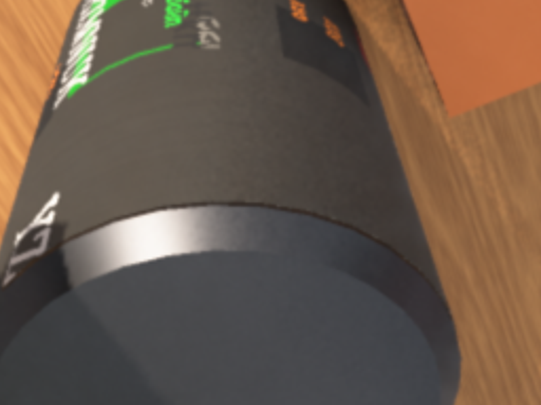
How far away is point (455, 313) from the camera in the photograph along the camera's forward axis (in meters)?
0.28

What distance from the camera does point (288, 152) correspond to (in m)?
0.12

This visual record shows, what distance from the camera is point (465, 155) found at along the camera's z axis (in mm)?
240

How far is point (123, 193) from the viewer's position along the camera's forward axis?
0.12 metres

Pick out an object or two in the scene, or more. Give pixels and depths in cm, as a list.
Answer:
- can (214, 264): 11.2 cm
